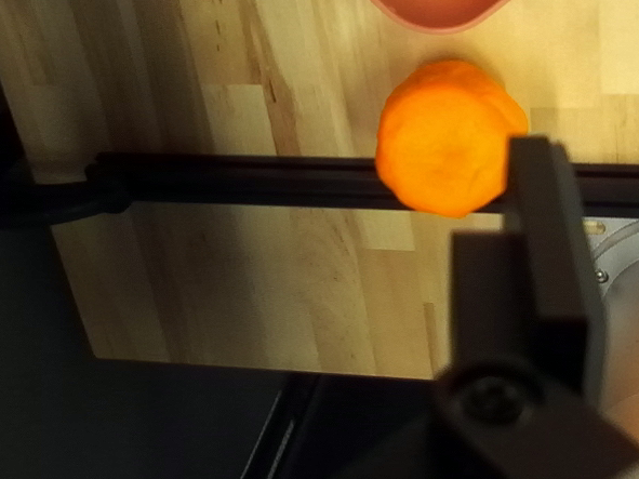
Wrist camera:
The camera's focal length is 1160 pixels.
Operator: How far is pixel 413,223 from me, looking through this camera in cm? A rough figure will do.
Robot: 63 cm
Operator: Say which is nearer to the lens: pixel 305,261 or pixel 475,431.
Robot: pixel 475,431
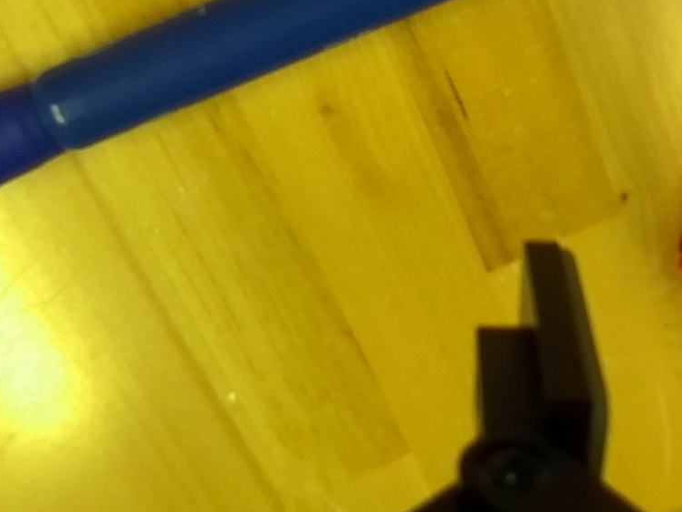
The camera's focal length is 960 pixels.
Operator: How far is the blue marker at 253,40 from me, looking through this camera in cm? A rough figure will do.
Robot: 19 cm
